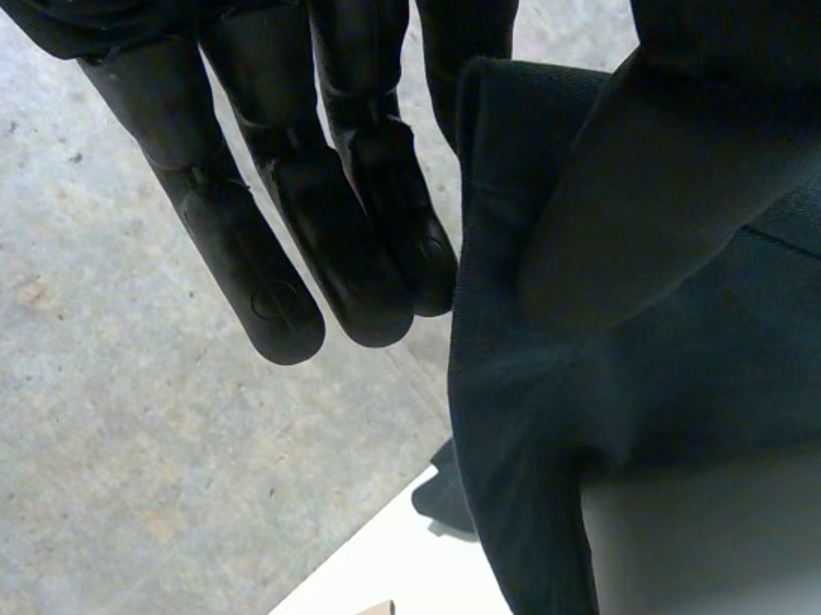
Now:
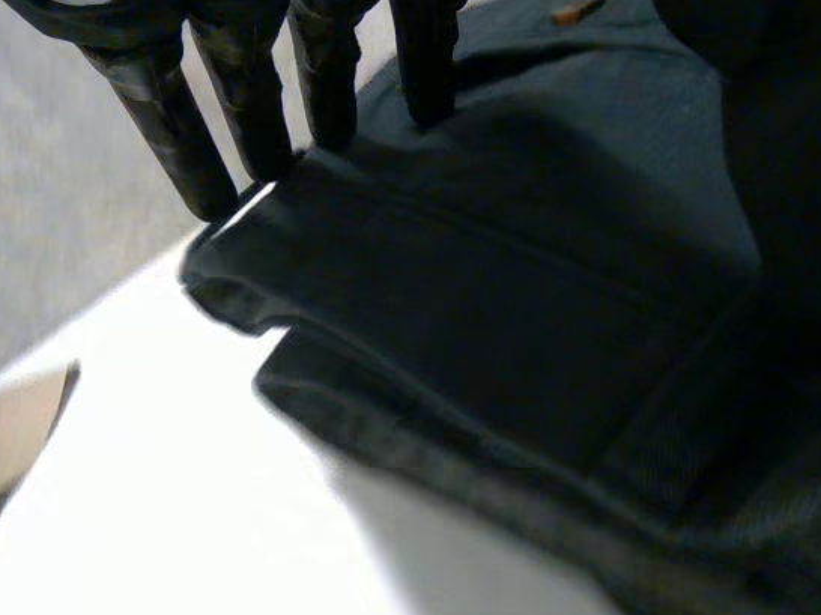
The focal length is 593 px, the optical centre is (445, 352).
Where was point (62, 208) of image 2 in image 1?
[336, 450]
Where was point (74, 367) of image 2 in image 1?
[391, 600]
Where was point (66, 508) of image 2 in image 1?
out of view
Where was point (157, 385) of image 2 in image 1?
out of view
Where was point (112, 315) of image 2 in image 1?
[389, 543]
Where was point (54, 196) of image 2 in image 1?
[331, 441]
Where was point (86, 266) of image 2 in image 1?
[352, 497]
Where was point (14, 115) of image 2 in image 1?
[307, 382]
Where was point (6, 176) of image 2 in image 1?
[299, 430]
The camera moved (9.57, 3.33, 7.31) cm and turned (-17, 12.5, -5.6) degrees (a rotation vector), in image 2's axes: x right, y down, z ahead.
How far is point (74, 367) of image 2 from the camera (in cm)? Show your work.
Same point in image 1: (391, 600)
Lens distortion: small
Without the rotation = (391, 600) rotated by (17, -12.5, 5.6) degrees = (249, 405)
Shift in x = 249 - 74 = 175 px
Pixels from centre = 249 - 445 = -196 px
Depth = (focal length * move right - pixels from centre * move ahead) / shift = (593 * 9.57 - (-196) * 7.31) / 175 = (5675.01 - (-1432.76)) / 175 = 7107.77 / 175 = 40.6 cm
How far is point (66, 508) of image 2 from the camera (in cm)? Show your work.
Same point in image 1: out of view, so can't triangulate
Depth ≈ 26.2 cm
